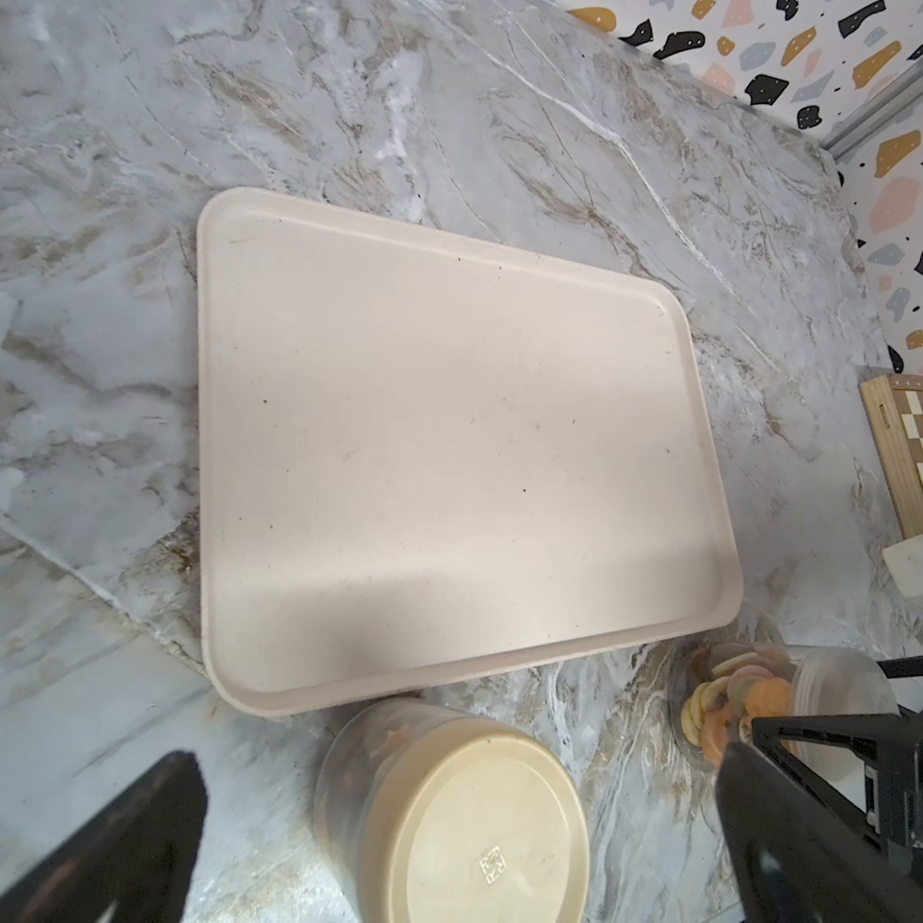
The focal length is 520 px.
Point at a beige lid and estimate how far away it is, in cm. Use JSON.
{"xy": [473, 831], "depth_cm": 17.1}
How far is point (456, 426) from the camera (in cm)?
32.9
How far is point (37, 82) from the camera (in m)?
0.268
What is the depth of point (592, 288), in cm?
41.4
